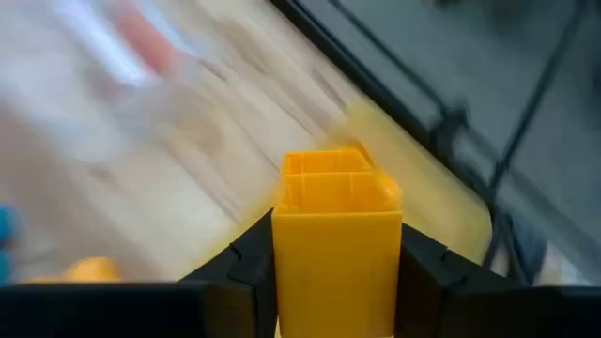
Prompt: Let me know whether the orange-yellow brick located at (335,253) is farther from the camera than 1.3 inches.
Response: yes

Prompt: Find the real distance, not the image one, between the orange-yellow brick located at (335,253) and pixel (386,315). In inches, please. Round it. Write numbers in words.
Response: one inch

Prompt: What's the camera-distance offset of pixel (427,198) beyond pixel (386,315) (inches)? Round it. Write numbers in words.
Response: twelve inches

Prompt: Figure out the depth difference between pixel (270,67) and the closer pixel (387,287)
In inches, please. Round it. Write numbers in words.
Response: twelve inches

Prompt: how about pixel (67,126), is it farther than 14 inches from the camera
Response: no

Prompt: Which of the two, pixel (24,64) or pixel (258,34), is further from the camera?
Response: pixel (258,34)

